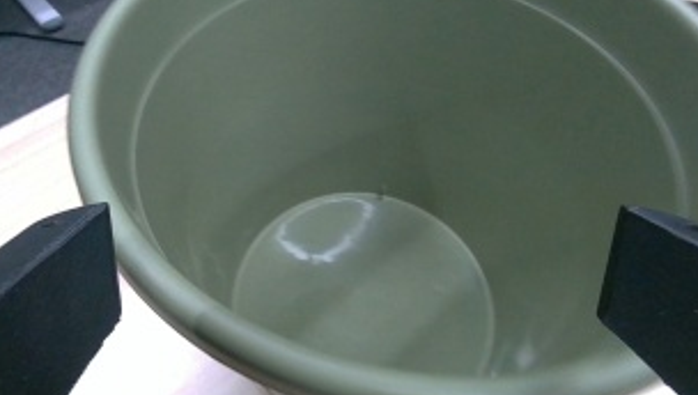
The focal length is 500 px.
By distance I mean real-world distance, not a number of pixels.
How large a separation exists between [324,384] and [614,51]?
0.568 feet

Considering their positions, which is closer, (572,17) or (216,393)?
(572,17)

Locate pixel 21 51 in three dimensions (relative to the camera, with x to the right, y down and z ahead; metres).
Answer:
(-0.978, -0.436, 1.408)

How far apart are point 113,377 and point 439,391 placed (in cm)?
24.4

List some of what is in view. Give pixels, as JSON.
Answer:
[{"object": "bucket", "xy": [425, 175]}]

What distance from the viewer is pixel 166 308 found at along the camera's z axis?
10.4 cm

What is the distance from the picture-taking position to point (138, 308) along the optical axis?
0.31m

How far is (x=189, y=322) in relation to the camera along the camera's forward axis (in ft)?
0.37

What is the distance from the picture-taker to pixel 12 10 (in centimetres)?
151.8

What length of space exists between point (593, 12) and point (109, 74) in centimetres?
18.5

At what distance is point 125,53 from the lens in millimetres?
170

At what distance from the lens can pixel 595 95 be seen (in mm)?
207

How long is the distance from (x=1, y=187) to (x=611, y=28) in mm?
402

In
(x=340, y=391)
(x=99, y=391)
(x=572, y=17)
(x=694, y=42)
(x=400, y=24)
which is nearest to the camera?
(x=340, y=391)

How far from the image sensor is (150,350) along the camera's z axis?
296 mm

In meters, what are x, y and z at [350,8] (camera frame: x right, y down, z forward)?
(0.000, -0.086, 0.224)

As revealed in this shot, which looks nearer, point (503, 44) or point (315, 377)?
point (315, 377)

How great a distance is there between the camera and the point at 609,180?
0.20 meters
